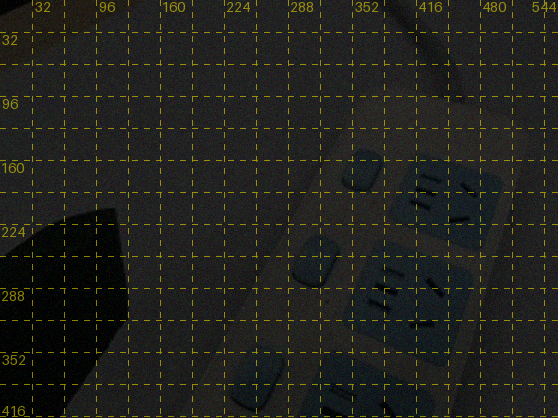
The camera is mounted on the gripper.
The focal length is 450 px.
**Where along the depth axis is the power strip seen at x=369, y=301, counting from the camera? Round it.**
14 cm.

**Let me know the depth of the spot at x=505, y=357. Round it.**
15 cm.

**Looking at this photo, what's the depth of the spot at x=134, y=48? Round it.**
27 cm.

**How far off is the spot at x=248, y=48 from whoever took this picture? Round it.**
26 cm.

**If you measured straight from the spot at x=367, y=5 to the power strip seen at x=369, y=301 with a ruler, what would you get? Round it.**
20 cm.

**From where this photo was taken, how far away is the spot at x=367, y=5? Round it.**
27 cm.

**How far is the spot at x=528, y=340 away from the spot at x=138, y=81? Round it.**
23 cm.

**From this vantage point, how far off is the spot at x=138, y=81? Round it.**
26 cm.

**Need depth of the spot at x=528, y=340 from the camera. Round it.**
16 cm.

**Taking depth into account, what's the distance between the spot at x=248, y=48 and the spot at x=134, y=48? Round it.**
7 cm.

